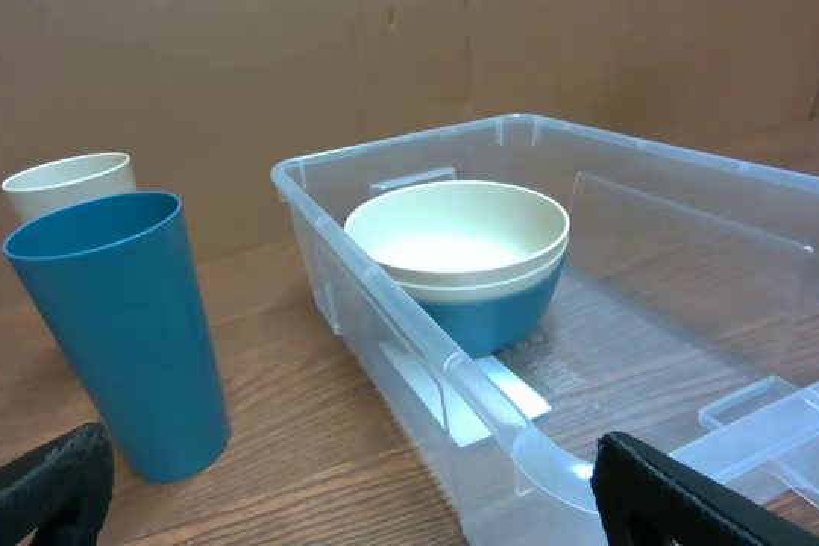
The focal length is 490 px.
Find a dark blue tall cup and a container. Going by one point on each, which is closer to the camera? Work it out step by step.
Dark blue tall cup: at (100, 258), depth ≈ 23.0 cm
Container: at (680, 349), depth ≈ 36.5 cm
Comparison: 23.0 < 36.5
Closer: dark blue tall cup
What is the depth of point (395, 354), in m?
0.289
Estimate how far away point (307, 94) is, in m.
0.562
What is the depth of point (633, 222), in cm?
40.7
